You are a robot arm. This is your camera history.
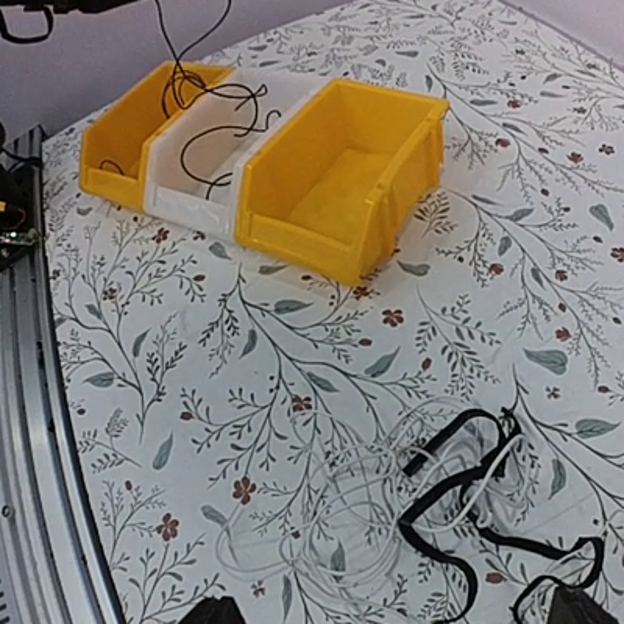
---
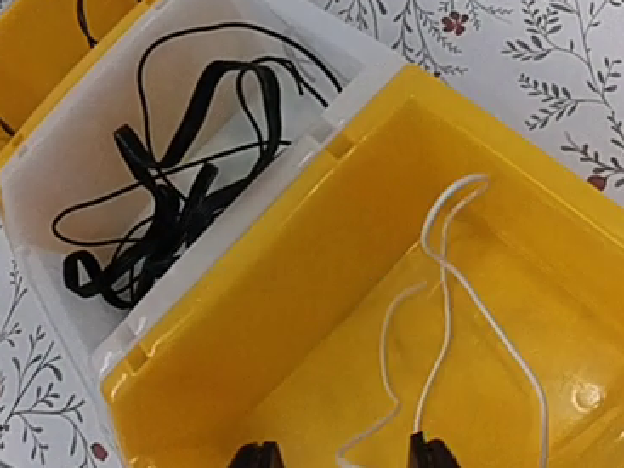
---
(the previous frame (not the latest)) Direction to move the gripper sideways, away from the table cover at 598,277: left.
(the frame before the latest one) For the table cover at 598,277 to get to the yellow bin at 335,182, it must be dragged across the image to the left.
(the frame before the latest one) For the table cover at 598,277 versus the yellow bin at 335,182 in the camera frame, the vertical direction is down.
